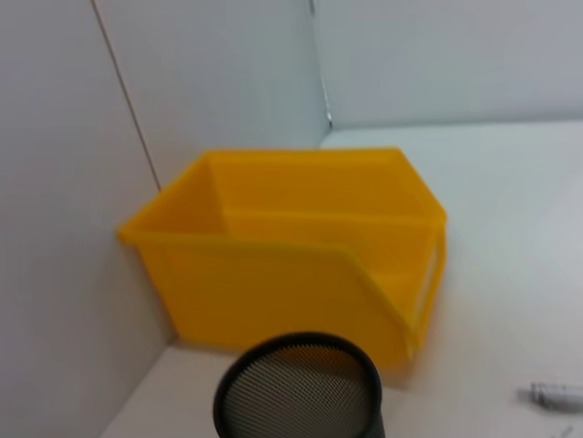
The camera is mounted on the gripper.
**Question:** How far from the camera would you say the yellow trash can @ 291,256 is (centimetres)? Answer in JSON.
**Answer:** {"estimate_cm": 35.7}

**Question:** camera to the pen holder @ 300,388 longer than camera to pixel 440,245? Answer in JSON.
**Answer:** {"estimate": false}

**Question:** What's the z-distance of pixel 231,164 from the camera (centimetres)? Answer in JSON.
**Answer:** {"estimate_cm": 49.5}

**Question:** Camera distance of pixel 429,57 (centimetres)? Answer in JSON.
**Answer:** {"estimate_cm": 71.5}

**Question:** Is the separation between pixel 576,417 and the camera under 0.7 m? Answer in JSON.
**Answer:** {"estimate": true}

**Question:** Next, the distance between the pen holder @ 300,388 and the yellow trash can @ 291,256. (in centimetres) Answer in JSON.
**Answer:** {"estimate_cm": 8.3}

